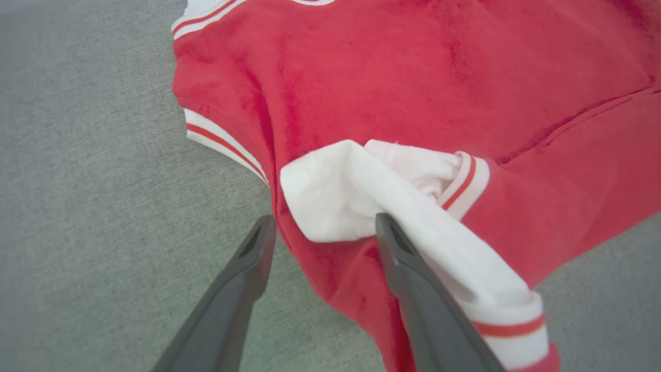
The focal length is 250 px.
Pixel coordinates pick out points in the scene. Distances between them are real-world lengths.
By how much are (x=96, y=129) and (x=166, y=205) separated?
0.074 m

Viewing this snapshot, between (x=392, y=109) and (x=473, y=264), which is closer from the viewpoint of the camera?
(x=473, y=264)

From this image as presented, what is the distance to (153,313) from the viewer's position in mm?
128

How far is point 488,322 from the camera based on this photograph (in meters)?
0.077

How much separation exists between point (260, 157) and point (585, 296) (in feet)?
0.720

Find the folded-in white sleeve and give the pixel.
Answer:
(335, 197)

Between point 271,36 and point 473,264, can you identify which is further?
point 271,36

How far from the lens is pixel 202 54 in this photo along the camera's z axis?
0.160 m

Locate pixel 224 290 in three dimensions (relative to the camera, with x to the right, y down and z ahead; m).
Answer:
(-0.028, 0.030, 0.069)

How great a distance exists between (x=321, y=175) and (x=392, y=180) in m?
0.033

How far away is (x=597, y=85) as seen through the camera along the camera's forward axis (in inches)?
7.44

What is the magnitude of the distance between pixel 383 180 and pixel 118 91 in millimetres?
186

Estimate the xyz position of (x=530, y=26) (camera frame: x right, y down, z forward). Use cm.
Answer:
(16.4, -12.3, 20.1)

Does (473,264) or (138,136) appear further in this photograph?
(138,136)

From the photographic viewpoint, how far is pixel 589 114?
17.5cm

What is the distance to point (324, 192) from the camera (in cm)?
11.6

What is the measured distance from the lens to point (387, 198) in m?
0.101

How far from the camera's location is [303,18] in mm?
177
